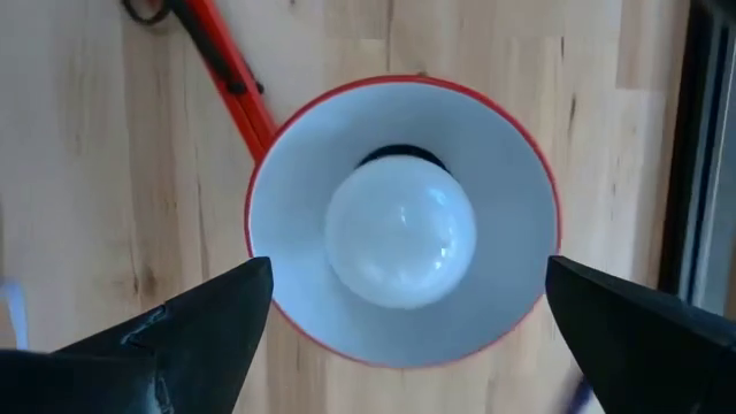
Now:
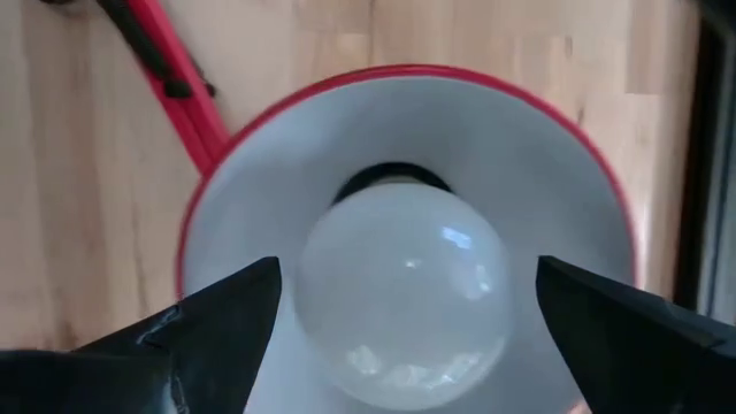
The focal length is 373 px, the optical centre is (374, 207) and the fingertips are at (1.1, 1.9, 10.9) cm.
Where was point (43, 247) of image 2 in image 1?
[132, 209]
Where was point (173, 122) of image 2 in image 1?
[231, 113]
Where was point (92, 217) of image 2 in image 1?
[168, 187]
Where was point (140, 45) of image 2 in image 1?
[209, 53]
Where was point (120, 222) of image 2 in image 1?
[188, 191]
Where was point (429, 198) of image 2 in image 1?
[421, 169]
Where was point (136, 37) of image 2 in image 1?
[205, 47]
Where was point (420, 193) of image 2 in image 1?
[414, 166]
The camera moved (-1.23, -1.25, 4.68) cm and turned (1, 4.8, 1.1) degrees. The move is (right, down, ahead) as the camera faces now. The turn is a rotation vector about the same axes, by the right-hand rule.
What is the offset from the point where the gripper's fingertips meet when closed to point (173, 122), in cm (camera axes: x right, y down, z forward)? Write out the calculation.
Match in image 1: (231, 113)
Lens distortion: small
Without the rotation = (231, 113) rotated by (-1, -4.8, -1.1) degrees = (193, 120)
Shift in x = 193 - 173 = 20 px
Pixels from centre = 193 - 374 = -181 px
Depth = (focal length * move right - pixels from centre * move ahead) / shift = (373 * (-1.23) - (-181) * 4.68) / 20 = (-458.79 - (-847.08)) / 20 = 388.29 / 20 = 19.4 cm
Right of the camera: about -10.6 cm
Down from the camera: about -4.5 cm
From the fingertips = (right, down, depth) - fingertips = (-10.6, -4.5, 19.4) - (1.1, 1.9, 10.9) = (-11.7, -6.4, 8.5) cm
Between the fingers? no
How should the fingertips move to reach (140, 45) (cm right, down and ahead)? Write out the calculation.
Match in image 1: (209, 53)
Lens distortion: small
Without the rotation = (209, 53) rotated by (-1, -4.8, -1.1) degrees = (168, 58)
Shift in x = 168 - 140 = 28 px
Pixels from centre = 168 - 374 = -206 px
Depth = (focal length * move right - pixels from centre * move ahead) / shift = (373 * (-1.23) - (-206) * 4.68) / 28 = (-458.79 - (-964.08)) / 28 = 505.29 / 28 = 18.0 cm
Right of the camera: about -11.4 cm
Down from the camera: about -8.0 cm
From the fingertips = (right, down, depth) - fingertips = (-11.4, -8.0, 18.0) - (1.1, 1.9, 10.9) = (-12.5, -9.9, 7.1) cm
Between the fingers? no
